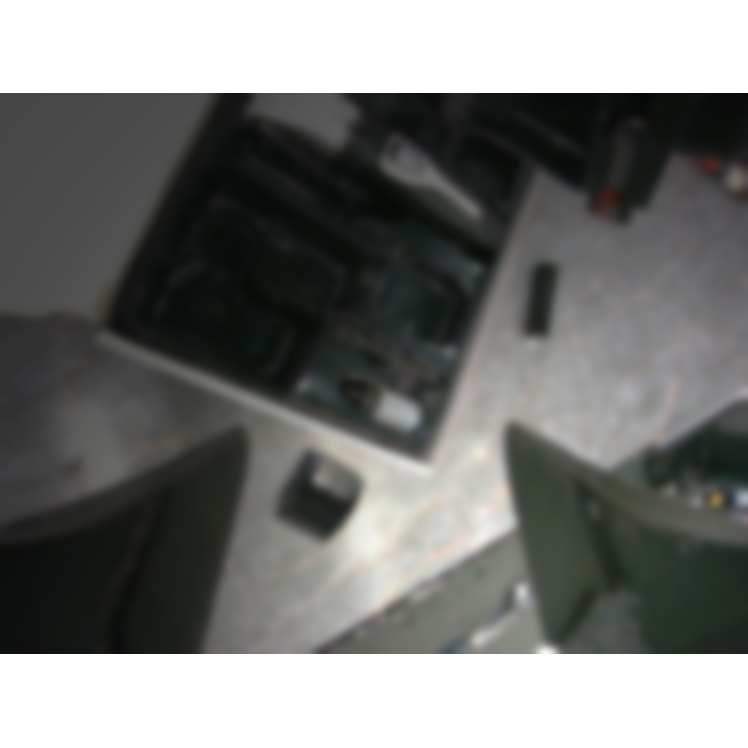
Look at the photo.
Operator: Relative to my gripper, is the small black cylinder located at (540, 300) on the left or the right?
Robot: Right, as far as I can tell.
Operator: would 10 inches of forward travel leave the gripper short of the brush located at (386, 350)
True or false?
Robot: False
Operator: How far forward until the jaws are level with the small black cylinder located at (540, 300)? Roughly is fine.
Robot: It's 9 inches.
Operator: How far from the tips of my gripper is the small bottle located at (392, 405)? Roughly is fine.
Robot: 5 inches.
